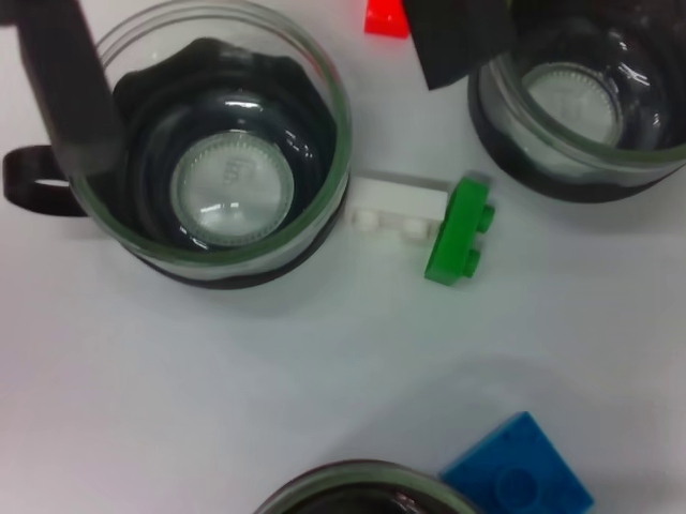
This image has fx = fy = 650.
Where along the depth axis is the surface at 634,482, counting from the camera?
Its depth is about 19.7 cm.
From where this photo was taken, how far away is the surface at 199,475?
That's 19.3 cm.
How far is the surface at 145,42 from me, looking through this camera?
Approximately 19.9 cm.
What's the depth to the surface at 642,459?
The depth is 19.9 cm.
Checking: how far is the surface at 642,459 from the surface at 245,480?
Roughly 12.0 cm.
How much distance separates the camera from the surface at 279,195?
That's 21.5 cm.
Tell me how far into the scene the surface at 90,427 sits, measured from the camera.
Maybe 19.5 cm.
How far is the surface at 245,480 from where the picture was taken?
It's about 19.3 cm away.
